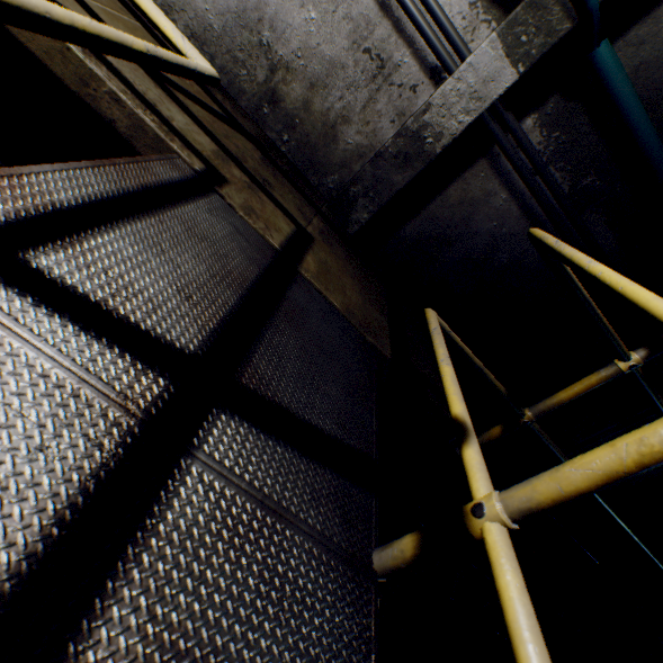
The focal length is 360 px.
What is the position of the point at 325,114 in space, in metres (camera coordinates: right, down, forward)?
(-0.03, -1.41, 2.38)

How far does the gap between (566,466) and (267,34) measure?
8.88 ft

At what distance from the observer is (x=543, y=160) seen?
2.26 meters

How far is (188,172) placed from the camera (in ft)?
4.15

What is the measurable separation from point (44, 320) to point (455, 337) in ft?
4.31

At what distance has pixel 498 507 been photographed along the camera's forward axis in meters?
0.64

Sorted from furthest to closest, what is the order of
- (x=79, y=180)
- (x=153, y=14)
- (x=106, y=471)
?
(x=153, y=14)
(x=79, y=180)
(x=106, y=471)

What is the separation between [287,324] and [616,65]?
7.73ft

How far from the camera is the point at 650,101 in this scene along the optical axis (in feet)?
6.95

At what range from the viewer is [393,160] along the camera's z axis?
7.43 ft

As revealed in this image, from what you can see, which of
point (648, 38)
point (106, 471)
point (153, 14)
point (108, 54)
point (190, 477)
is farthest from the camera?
point (648, 38)

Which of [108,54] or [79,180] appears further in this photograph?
[79,180]

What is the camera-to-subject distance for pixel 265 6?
85.2 inches

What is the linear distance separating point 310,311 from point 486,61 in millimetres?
1800

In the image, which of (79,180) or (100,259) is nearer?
(100,259)

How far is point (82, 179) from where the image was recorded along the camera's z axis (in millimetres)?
840

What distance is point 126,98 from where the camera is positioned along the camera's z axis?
123 cm

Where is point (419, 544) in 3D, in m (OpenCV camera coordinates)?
(0.18, 0.43, 0.71)

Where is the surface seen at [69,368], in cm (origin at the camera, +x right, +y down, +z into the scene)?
(-40, 6, 55)

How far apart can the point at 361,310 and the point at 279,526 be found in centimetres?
116

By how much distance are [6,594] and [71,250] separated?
0.56 meters

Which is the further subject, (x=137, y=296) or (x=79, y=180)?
(x=79, y=180)

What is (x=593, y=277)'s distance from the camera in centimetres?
88
